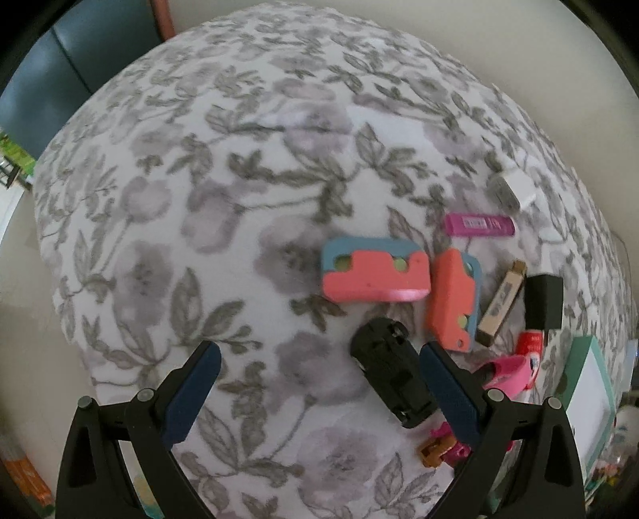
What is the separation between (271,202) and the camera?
176 mm

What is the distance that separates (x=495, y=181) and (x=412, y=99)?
13.4 centimetres

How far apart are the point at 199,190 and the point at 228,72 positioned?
0.639 feet

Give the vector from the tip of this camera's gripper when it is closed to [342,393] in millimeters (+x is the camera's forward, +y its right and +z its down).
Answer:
(19, 16, 45)

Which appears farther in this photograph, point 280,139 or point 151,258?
point 280,139

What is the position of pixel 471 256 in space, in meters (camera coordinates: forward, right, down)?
(0.156, 0.113, -0.013)

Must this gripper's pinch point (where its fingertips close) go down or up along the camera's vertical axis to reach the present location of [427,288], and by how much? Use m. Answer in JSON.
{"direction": "up", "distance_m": 0.026}

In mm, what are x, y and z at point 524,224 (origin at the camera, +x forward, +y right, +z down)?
(189, 219, -54)

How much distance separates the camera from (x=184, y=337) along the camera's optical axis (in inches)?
5.97

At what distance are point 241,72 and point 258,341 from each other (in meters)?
0.307

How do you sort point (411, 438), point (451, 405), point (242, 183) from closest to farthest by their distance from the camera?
point (451, 405)
point (411, 438)
point (242, 183)

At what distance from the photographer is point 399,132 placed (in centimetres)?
19.2

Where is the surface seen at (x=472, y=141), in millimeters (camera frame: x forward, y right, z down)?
(189, 159, -138)

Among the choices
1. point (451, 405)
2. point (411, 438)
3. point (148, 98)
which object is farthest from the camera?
point (148, 98)

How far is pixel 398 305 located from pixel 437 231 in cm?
7.0

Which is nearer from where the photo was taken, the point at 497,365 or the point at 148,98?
the point at 497,365

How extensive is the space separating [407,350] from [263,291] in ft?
0.328

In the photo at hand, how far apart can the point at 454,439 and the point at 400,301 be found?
113 millimetres

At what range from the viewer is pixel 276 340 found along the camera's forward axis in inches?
6.12

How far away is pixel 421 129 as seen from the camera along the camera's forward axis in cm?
18.7

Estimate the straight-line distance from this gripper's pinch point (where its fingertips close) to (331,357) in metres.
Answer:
0.033

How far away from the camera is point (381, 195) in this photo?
18.3 cm

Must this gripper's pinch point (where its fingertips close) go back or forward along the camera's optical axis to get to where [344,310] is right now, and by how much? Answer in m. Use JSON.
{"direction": "forward", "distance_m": 0.031}

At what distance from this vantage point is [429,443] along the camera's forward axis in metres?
0.141

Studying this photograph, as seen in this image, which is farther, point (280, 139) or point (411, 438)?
point (280, 139)

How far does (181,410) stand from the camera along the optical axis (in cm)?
6.7

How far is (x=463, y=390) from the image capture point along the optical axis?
70 mm
